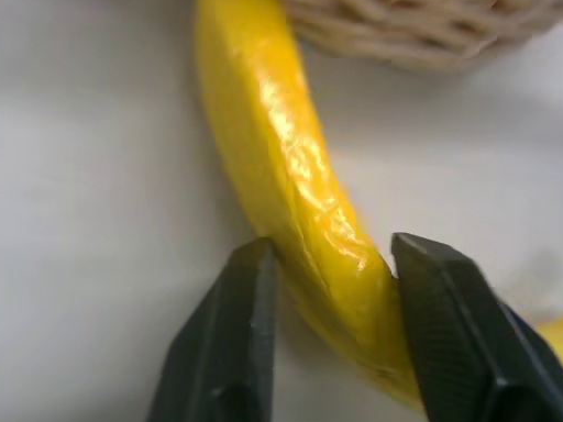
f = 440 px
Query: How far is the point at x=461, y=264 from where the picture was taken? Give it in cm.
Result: 7.5 cm.
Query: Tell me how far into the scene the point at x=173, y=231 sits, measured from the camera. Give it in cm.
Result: Its depth is about 10.1 cm.
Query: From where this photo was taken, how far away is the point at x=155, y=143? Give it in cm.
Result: Maybe 10.5 cm.
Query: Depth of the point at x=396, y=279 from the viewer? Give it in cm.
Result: Depth: 9.2 cm.
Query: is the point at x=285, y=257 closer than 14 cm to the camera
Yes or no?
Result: yes
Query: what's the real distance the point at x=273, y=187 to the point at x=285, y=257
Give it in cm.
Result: approx 1.6 cm
